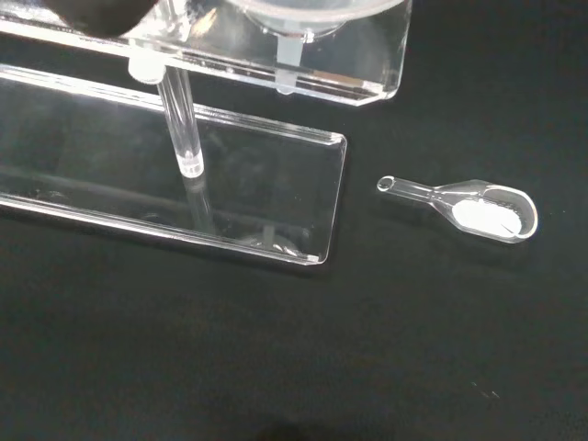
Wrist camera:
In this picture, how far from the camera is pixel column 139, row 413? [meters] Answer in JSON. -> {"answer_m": 0.322}
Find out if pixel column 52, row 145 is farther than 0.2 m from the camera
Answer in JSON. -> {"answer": true}
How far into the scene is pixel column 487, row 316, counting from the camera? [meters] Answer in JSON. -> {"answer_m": 0.360}
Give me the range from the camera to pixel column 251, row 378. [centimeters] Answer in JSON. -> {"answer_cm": 33.4}
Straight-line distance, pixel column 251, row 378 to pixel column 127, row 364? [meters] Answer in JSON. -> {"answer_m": 0.073}
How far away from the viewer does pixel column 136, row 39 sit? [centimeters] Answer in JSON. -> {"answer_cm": 19.8}
